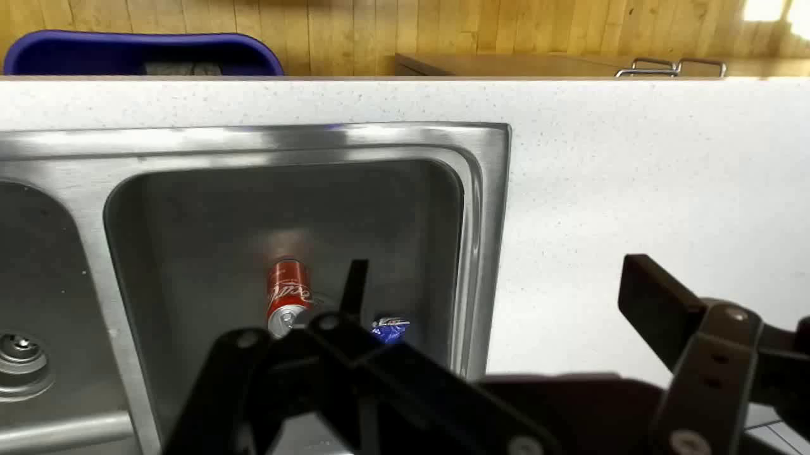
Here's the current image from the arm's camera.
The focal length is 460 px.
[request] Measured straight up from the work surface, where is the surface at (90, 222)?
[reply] It's 0.000 metres up.
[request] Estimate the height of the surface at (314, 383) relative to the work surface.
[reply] Its height is 0.359 metres.
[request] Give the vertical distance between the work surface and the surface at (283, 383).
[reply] It's 0.360 metres up.
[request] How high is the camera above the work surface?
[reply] It's 0.445 metres up.
